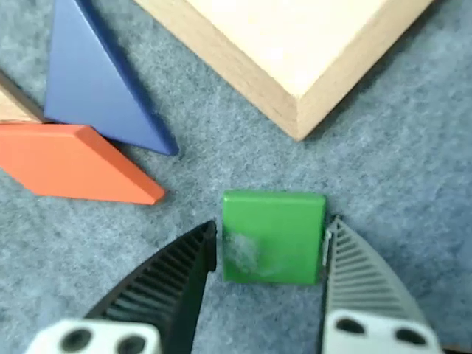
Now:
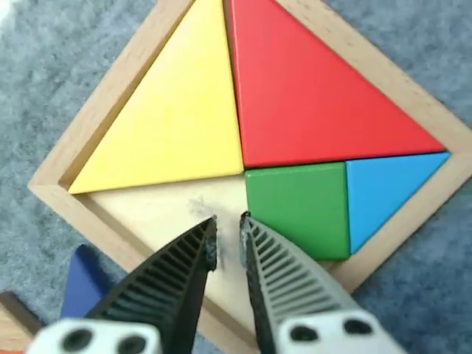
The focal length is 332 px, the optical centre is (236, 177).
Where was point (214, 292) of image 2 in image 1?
[241, 36]
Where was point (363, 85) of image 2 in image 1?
out of view
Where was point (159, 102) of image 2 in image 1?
out of view
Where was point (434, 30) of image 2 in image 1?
out of view
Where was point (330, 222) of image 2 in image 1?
out of view
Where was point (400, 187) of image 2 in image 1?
out of view
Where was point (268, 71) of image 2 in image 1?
out of view
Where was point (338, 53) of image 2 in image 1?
out of view
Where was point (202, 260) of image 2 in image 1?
on the gripper
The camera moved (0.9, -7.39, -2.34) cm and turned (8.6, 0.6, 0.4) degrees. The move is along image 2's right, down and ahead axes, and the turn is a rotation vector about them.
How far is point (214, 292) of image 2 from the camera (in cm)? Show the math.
Same point in image 1: (241, 36)
Lens distortion: small
Corrected for the turn = (241, 36) rotated by (-8.6, -0.6, -0.4) degrees = (237, 92)
Parallax in y = 92 - 292 = -200 px
Pixels from centre = 92 - 177 = -85 px
Depth = (focal length * move down - pixels from centre * move ahead) / parallax = (332 * (-7.39) - (-85) * (-2.34)) / (-200) = (-2453.48 - 198.9) / (-200) = -2652.38 / (-200) = 13.3 cm
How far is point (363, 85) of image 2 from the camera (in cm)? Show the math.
Same point in image 1: out of view, so can't triangulate
Depth by eye ≈ 11.2 cm
